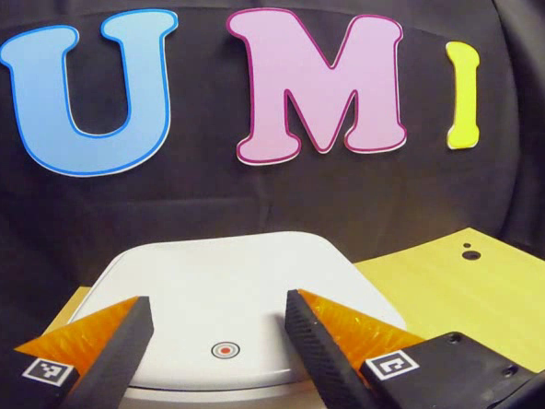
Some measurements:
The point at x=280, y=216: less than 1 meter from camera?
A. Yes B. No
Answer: A
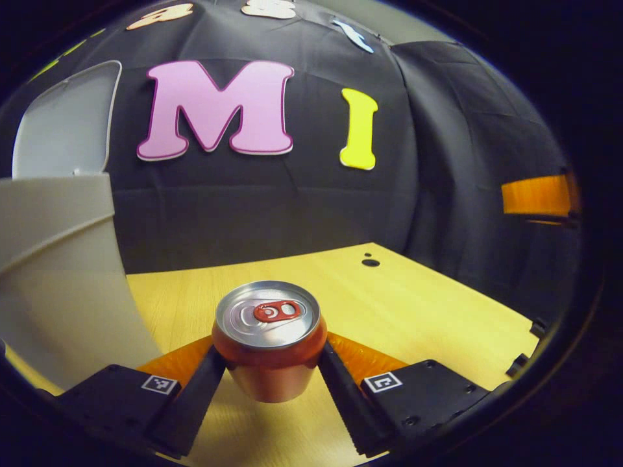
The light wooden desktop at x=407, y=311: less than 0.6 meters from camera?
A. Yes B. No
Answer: A
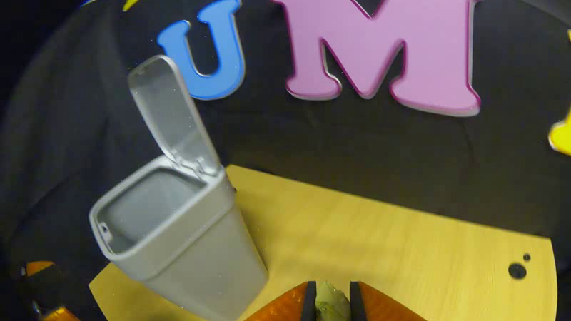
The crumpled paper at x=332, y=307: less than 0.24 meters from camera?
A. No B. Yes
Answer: B
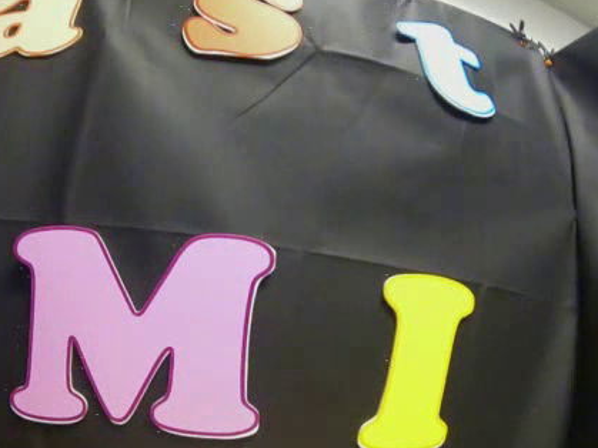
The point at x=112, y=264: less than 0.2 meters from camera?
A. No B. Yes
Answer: A
